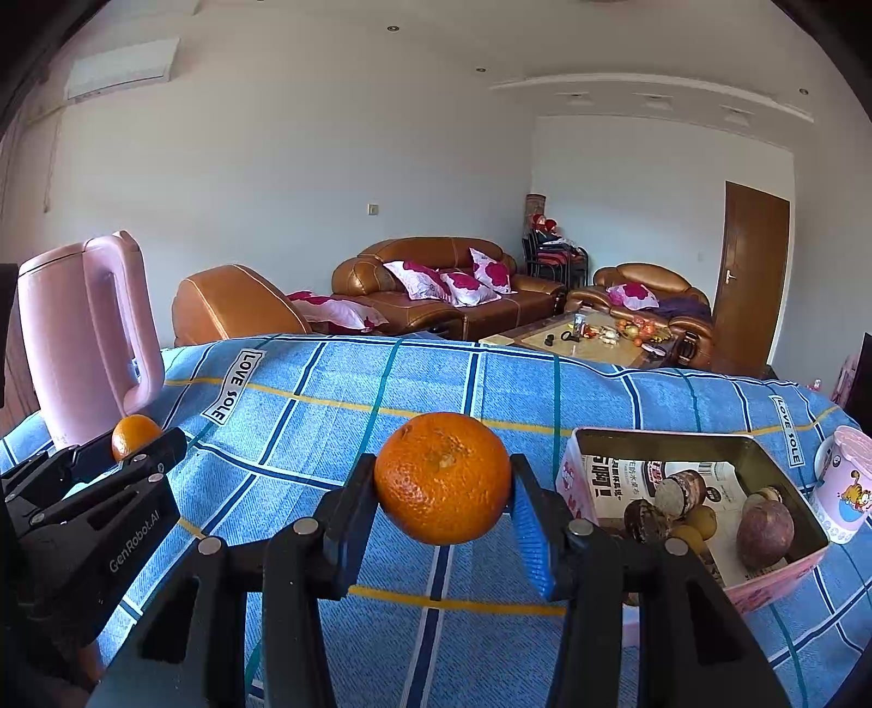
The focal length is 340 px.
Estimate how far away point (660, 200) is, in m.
2.903
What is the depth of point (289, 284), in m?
2.138
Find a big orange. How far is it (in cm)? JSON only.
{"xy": [443, 472], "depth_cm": 9.3}
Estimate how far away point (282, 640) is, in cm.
3.8
